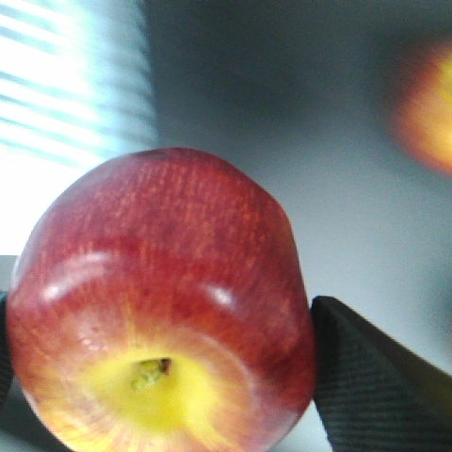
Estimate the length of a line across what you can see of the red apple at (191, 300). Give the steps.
Real size ≈ 6.7 cm
Edge pixels: (8, 300), (306, 300)
Apparent size = 306 − 8 = 298 px
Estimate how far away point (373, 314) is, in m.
0.341
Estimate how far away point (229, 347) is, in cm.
9.4
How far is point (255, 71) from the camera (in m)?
0.321
